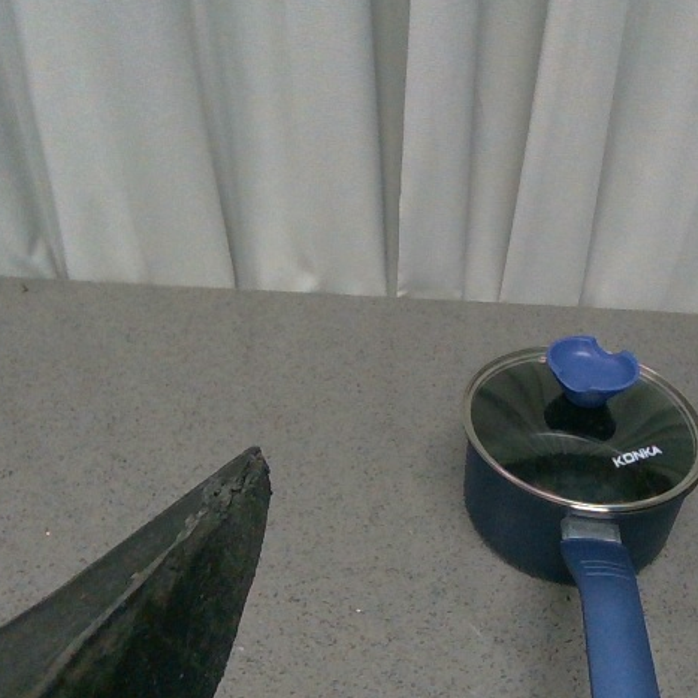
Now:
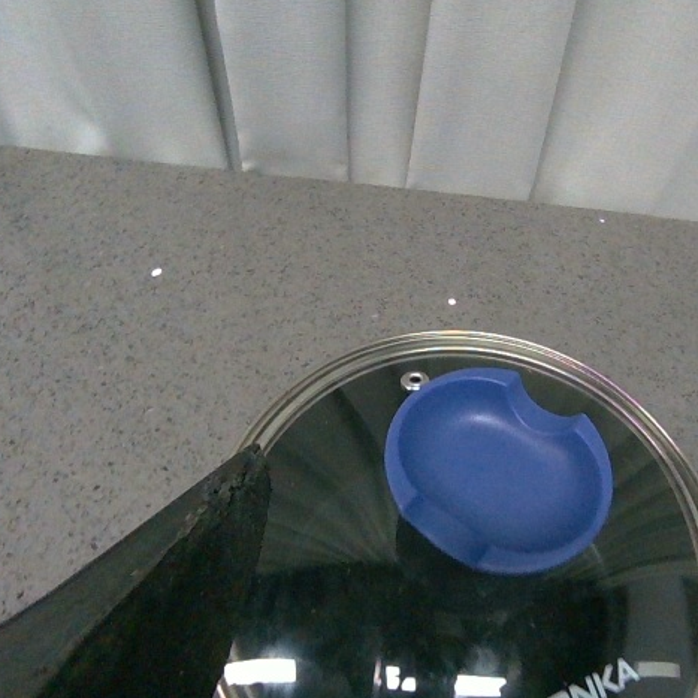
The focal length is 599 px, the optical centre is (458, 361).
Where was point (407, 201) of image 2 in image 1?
[501, 308]
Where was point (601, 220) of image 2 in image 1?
[627, 315]
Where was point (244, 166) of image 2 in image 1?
[398, 294]
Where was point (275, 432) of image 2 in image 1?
[481, 384]
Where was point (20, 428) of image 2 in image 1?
[312, 423]
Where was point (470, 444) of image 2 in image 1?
[578, 362]
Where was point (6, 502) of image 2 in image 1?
[318, 454]
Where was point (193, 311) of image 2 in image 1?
[388, 369]
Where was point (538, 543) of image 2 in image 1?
[611, 387]
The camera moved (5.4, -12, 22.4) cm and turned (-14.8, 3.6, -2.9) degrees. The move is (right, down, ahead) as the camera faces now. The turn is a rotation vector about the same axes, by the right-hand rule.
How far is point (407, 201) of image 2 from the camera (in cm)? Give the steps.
In image 1: (501, 308)
Lens distortion: small
With the camera's turn undone = (501, 308) rotated by (14.8, -3.6, 2.9) degrees = (471, 147)
Shift in x = 471 - 407 = 64 px
Pixels from centre = 471 - 458 = 13 px
Depth = (focal length * move right - pixels from centre * move ahead) / shift = (599 * 5.4 - 13 * 22.4) / 64 = (3234.6 - 291.2) / 64 = 2943.4 / 64 = 46.0 cm
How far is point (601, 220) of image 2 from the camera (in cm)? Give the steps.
In image 1: (627, 315)
Lens distortion: small
With the camera's turn undone = (627, 315) rotated by (14.8, -3.6, 2.9) degrees = (601, 163)
Shift in y = 163 - 220 = -57 px
Pixels from centre = 163 - 361 = -198 px
Depth = (focal length * move down - pixels from centre * move ahead) / shift = (599 * (-12) - (-198) * 22.4) / (-57) = (-7188 - (-4435.2)) / (-57) = -2752.8 / (-57) = 48.3 cm
